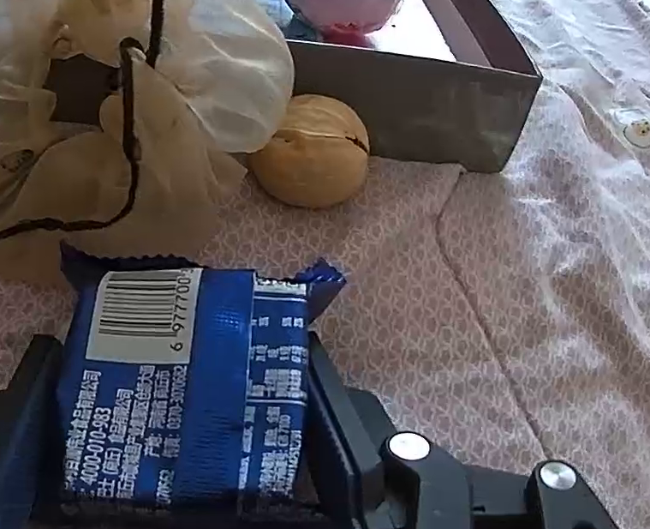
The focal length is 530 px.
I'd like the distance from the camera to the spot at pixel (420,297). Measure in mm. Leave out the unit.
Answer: 142
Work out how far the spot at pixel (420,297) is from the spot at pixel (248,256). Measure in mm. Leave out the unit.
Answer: 48
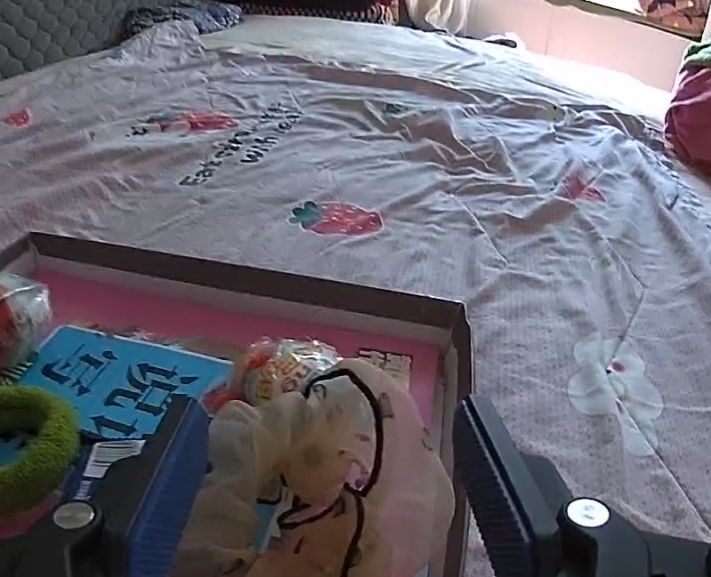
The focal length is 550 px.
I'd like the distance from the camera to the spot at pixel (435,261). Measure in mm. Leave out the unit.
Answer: 418
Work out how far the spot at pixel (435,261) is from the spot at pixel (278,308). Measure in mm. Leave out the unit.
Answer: 145
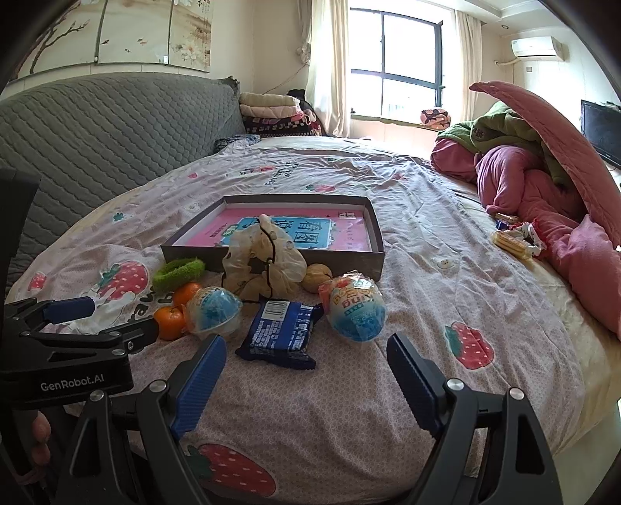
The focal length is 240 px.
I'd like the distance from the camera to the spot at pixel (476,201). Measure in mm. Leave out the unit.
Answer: 604
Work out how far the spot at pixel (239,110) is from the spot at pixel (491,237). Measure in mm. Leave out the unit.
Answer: 1992
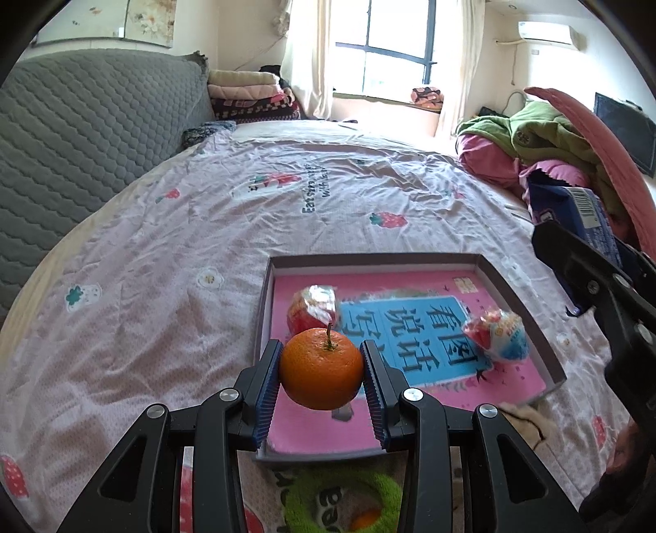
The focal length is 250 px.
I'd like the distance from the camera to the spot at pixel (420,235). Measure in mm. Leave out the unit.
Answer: 414
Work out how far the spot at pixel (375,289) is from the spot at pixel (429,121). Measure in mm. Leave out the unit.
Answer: 3022
